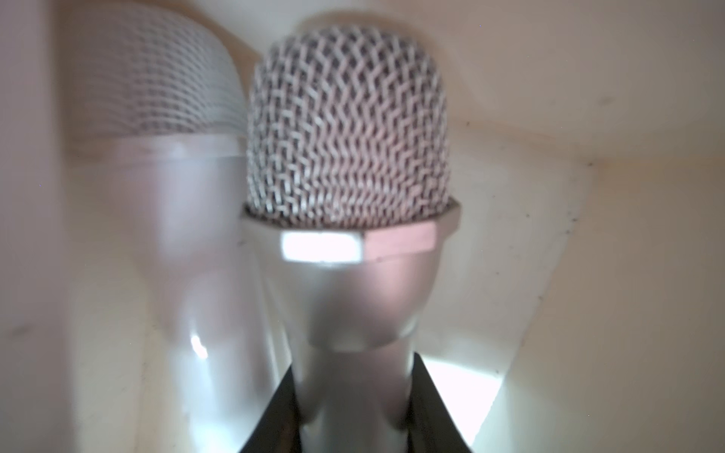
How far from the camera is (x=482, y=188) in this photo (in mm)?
97

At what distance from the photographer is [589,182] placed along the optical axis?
0.090m

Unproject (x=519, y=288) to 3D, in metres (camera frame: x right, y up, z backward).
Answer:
(0.068, -0.023, -0.102)

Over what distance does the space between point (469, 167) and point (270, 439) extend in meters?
0.101

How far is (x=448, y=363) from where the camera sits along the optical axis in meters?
0.113

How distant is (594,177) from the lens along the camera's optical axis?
0.295 feet

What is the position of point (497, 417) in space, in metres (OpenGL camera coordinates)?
(0.066, -0.080, -0.114)

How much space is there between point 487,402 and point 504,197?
0.280 ft

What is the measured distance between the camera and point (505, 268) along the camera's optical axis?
0.101 metres

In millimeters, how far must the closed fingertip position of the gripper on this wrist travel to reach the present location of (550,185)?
97

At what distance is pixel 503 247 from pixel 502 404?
6.7 cm

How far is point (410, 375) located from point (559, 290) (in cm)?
7.4

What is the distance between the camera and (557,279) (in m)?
0.099

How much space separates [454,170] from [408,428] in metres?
0.082

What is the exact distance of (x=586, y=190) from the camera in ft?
0.299

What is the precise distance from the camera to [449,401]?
0.117m

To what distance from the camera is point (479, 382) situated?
11.2cm

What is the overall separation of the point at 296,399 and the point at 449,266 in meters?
0.072

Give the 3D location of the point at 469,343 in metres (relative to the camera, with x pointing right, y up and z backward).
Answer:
(0.051, -0.047, -0.110)
